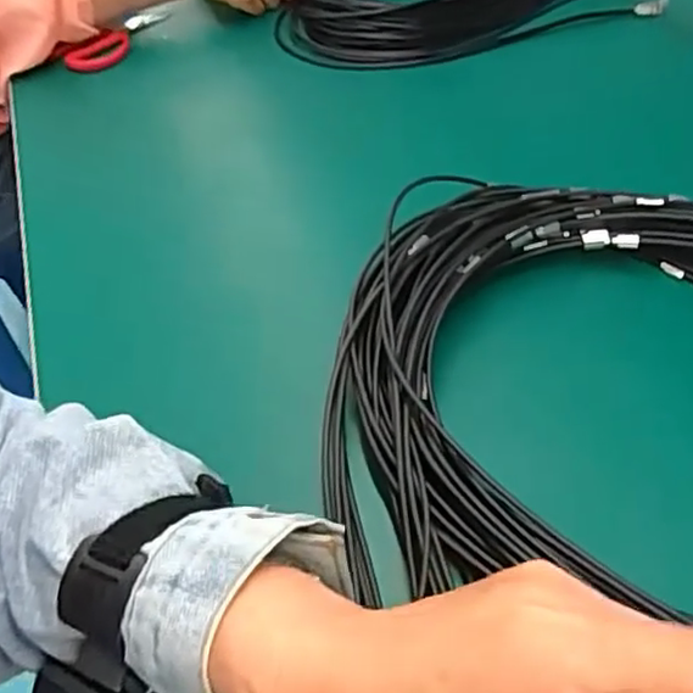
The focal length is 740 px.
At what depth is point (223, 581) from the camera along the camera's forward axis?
0.251 metres

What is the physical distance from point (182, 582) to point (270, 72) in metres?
0.592

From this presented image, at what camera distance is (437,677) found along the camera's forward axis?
0.626 feet

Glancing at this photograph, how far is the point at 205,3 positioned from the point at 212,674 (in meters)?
0.718

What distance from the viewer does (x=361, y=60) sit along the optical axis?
2.347 ft

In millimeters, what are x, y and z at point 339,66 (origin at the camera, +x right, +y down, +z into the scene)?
(-3, -277, 717)

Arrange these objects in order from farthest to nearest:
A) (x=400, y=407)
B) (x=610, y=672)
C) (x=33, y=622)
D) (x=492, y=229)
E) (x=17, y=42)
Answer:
(x=17, y=42)
(x=492, y=229)
(x=400, y=407)
(x=33, y=622)
(x=610, y=672)

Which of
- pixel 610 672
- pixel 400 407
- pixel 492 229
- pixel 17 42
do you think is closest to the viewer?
pixel 610 672

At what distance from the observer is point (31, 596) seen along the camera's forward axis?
0.299 metres

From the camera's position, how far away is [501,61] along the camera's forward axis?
69.4 cm

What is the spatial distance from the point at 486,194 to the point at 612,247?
3.67 inches

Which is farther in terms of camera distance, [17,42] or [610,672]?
[17,42]

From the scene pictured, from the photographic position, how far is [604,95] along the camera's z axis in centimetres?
69.1

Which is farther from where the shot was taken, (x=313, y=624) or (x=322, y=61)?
(x=322, y=61)

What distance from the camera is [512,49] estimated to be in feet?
2.325

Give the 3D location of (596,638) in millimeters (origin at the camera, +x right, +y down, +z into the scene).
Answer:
(61, 70, 176)

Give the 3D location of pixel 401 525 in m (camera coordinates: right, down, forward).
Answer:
(0.029, 0.086, 0.364)

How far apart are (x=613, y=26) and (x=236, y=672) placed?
73.3 centimetres

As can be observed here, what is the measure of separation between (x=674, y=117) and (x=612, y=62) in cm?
8.8

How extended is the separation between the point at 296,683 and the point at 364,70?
61.3cm

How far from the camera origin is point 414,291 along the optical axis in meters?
0.450

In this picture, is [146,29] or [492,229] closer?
[492,229]

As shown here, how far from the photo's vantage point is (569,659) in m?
0.176
